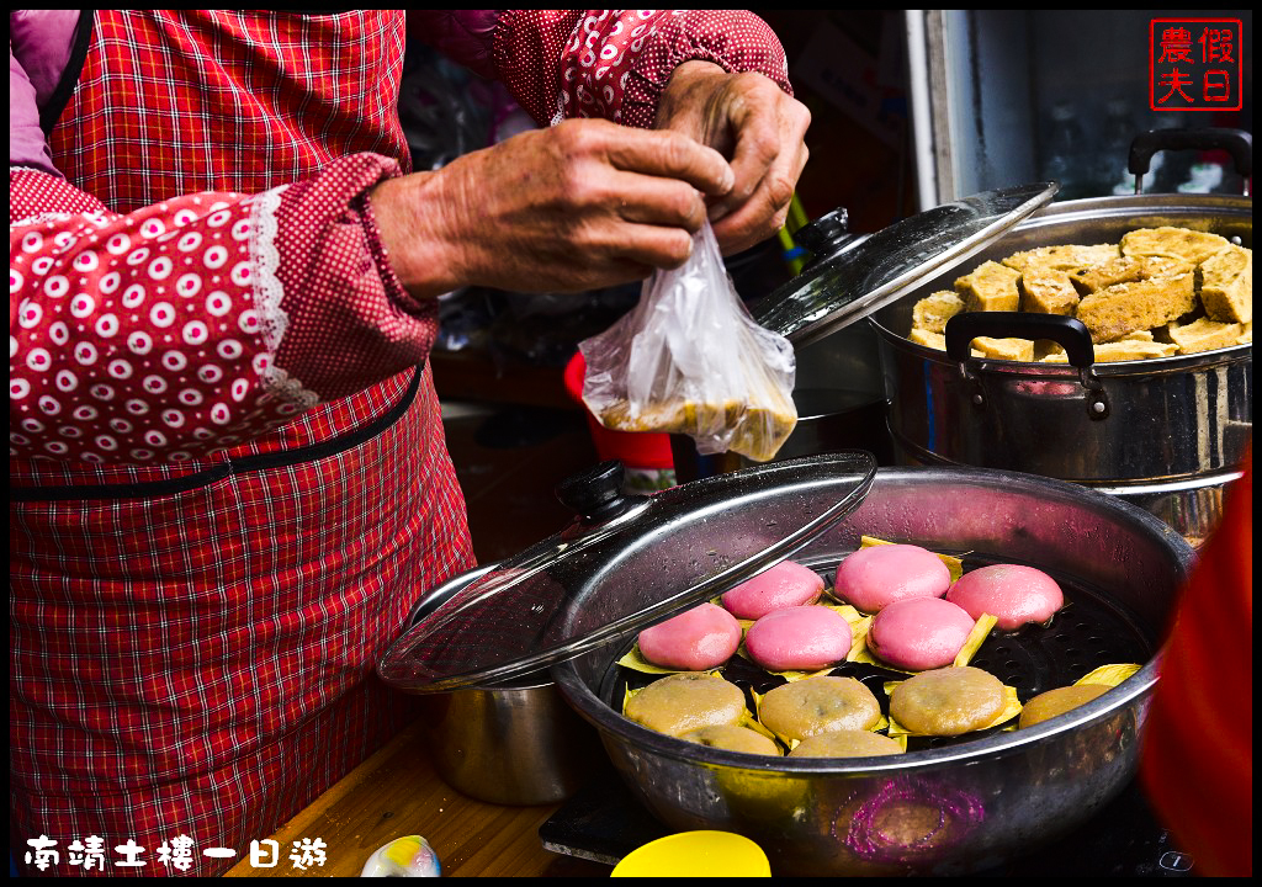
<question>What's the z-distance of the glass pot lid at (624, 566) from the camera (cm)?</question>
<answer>Approx. 114.1 centimeters</answer>
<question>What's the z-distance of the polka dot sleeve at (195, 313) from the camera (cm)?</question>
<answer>Approx. 90.9 centimeters</answer>
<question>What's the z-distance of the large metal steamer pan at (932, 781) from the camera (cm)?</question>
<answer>Approx. 91.9 centimeters</answer>
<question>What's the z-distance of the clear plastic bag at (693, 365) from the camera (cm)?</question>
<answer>Approx. 107.5 centimeters</answer>
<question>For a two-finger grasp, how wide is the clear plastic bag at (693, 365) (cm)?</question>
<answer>Approx. 12.5 centimeters</answer>
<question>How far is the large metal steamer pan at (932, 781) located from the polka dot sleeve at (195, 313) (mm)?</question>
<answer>Approx. 445 millimeters</answer>
